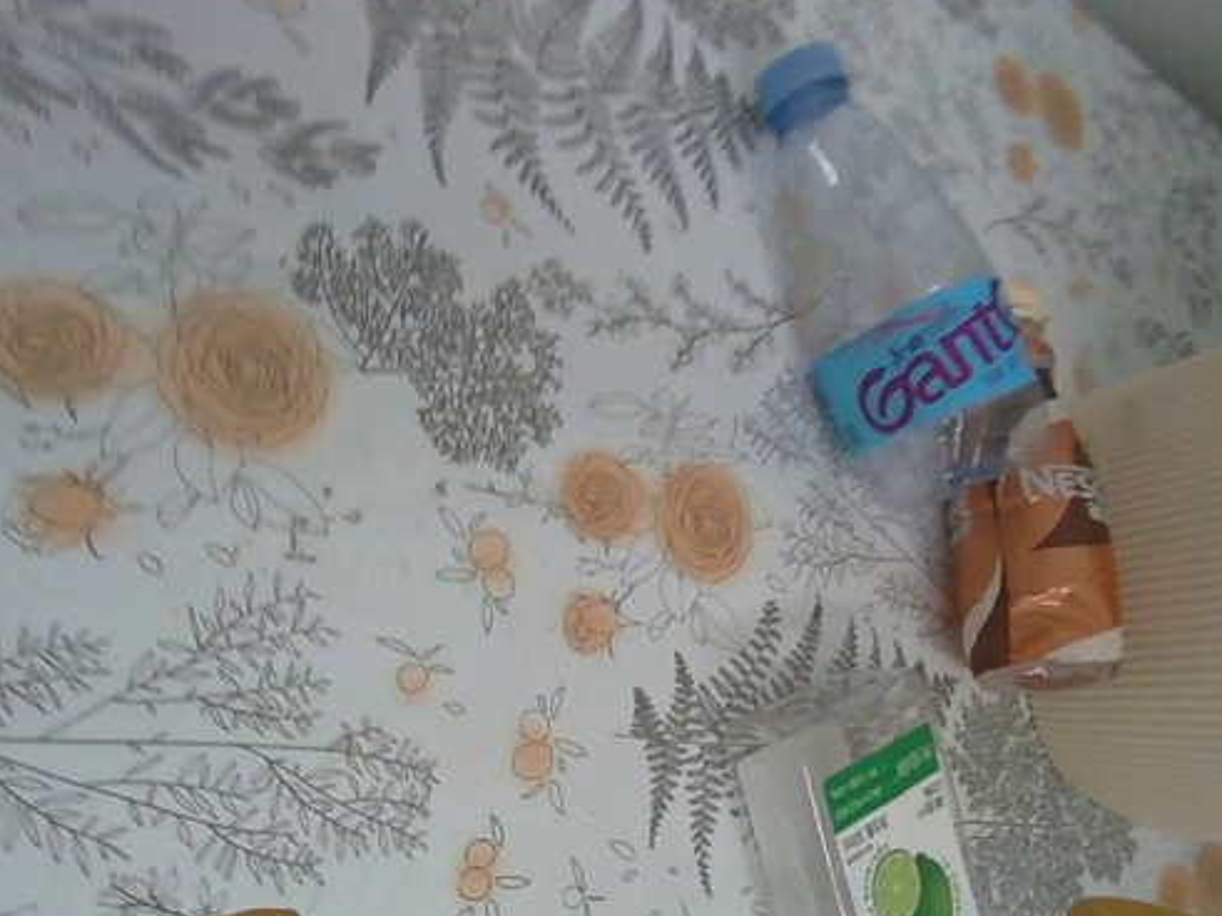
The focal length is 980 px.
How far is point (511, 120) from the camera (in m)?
0.30
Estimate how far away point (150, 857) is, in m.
0.22
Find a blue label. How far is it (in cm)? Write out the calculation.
Position in the image: (949, 352)
Edge pixels: (821, 405), (1017, 324)
Apparent size = √((1017 − 821)² + (405 − 324)²) = 212 px
Actual size ≈ 6.9 cm
Depth = focal length × actual size / apparent size = 980 × 6.9 / 212 = 31.9 cm
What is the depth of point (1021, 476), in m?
0.36
